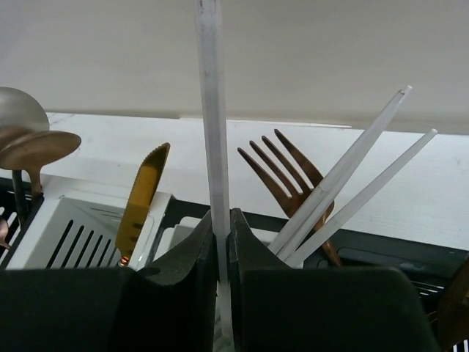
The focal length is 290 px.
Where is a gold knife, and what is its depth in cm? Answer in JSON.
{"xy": [149, 175], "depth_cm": 16.8}
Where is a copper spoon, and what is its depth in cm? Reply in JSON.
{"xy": [37, 149], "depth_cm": 18.2}
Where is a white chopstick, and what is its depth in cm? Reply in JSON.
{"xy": [295, 258], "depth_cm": 15.2}
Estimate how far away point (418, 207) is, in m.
0.283
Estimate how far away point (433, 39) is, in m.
0.240
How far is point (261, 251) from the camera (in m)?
0.089
